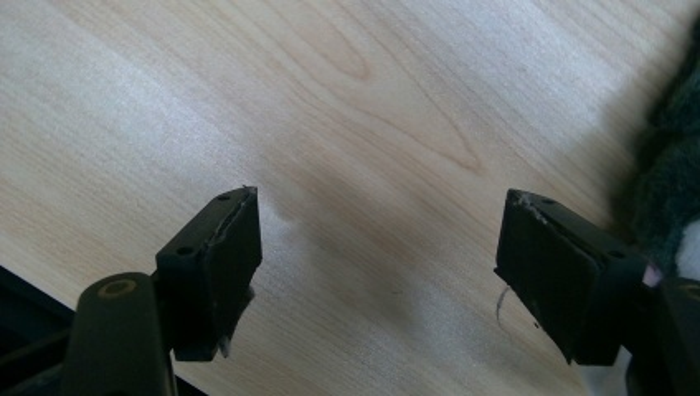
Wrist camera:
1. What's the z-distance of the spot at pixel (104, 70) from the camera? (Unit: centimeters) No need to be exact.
Approximately 12cm.
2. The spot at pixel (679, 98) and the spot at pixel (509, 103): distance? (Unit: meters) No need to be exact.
Somewhere around 0.05m.
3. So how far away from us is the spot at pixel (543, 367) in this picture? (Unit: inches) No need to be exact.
Roughly 5in.
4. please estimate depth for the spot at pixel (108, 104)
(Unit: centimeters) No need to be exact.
Maybe 12cm.
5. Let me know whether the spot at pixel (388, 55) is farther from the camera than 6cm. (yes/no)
yes
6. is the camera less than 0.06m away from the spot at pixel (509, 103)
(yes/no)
no
